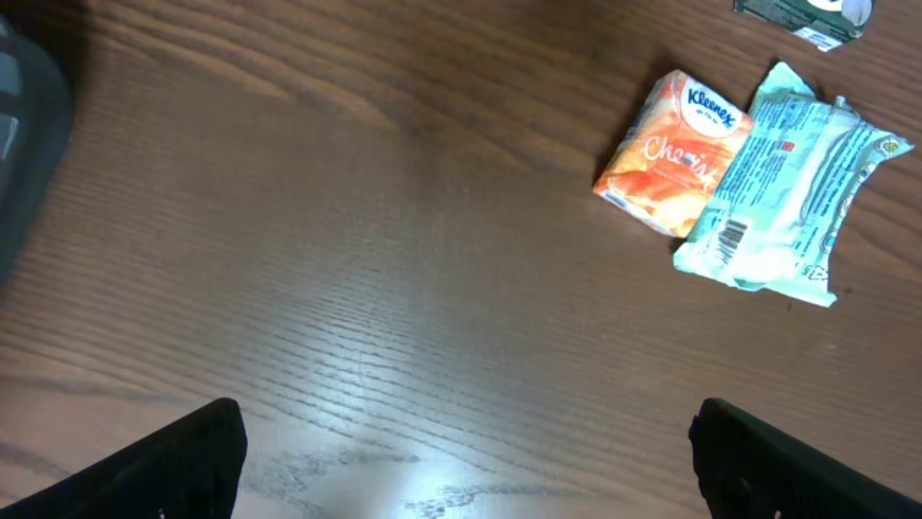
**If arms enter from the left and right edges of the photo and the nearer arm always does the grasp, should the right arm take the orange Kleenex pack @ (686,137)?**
Yes.

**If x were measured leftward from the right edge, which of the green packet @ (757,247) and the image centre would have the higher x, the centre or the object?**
The centre.

